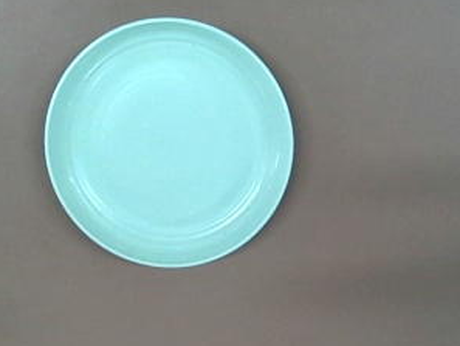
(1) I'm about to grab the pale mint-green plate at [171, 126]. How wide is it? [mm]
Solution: 197 mm
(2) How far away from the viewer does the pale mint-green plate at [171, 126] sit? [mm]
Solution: 494 mm
